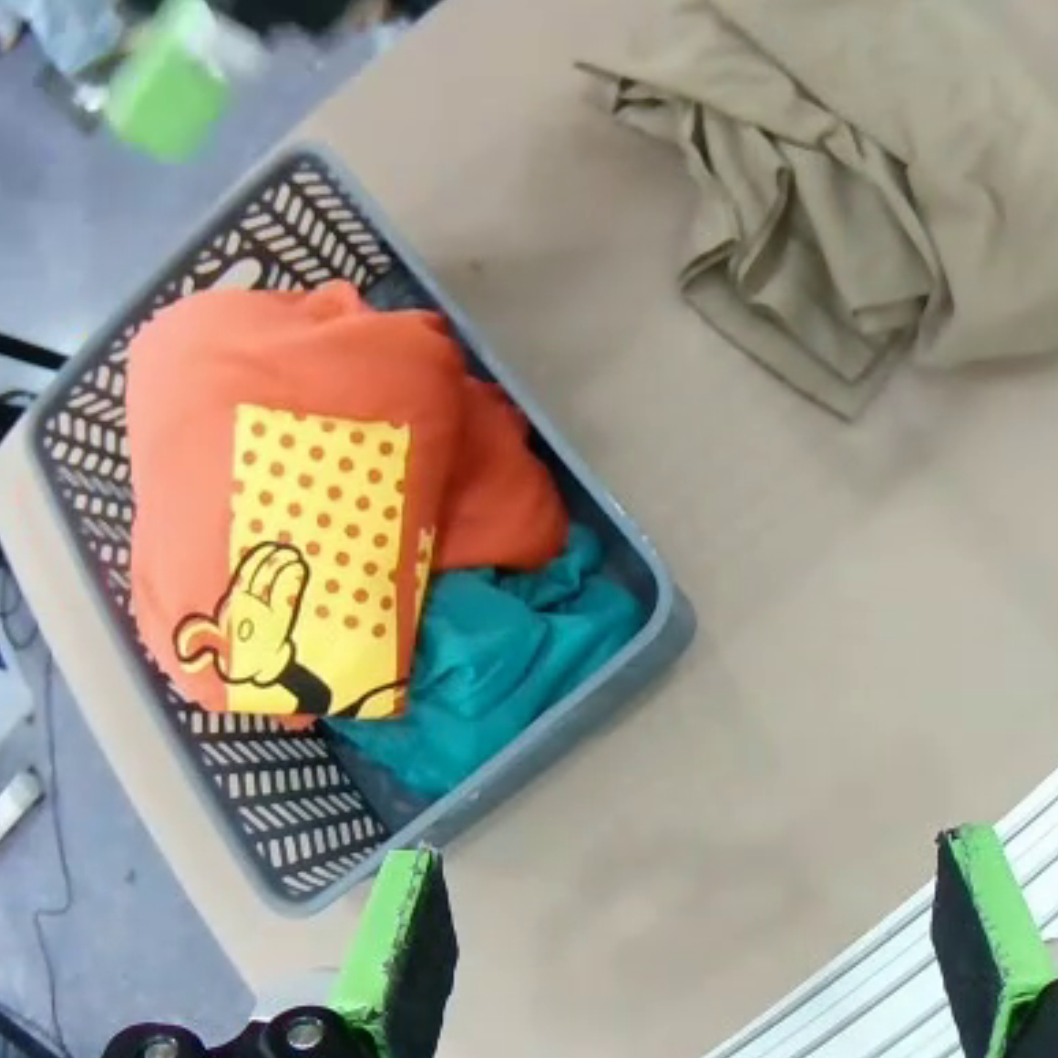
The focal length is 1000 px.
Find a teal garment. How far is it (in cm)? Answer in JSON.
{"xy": [507, 679], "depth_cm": 44.4}
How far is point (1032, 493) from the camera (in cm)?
46.5
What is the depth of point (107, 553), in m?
0.448
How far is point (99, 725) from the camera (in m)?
0.555
